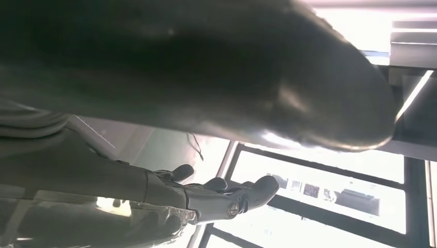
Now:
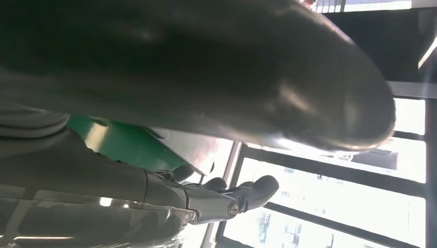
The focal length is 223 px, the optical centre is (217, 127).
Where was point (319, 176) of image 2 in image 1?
[301, 218]
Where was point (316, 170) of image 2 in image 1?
[298, 211]
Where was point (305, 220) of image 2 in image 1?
out of view
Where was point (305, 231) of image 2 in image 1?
out of view
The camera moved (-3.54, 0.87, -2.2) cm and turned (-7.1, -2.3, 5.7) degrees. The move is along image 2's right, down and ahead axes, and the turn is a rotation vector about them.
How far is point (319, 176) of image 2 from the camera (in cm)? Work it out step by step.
In image 1: (301, 218)
Lens distortion: small
Without the rotation = (301, 218) rotated by (7.1, 2.3, -5.7) degrees = (315, 180)
Parallax in x = 315 - 319 = -4 px, too small to triangulate
Depth ≈ 119.8 cm
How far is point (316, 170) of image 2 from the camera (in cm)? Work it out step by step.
In image 1: (298, 211)
Lens distortion: small
Without the rotation = (298, 211) rotated by (7.1, 2.3, -5.7) degrees = (312, 173)
Parallax in x = 312 - 316 = -4 px, too small to triangulate
Depth ≈ 120.6 cm
